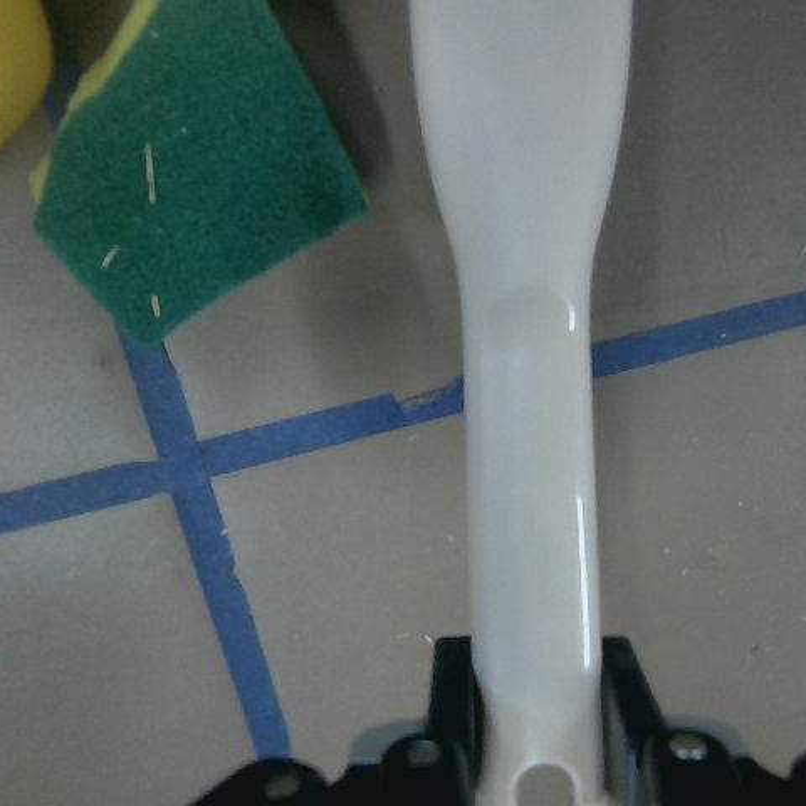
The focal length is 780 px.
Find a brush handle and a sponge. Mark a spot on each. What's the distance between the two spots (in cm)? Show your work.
Brush handle: pixel (519, 336), depth ≈ 13.5 cm
Sponge: pixel (185, 167), depth ≈ 16.3 cm
Difference across the image ≈ 7.8 cm
Depth difference = 16.3 - 13.5 = 2.8 cm
Straight-line distance = √(difference across the image² + depth difference²) = √(7.8² + 2.8²) = 8.3 cm
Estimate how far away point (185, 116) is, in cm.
16.0
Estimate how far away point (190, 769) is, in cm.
21.6
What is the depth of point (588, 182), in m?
0.137
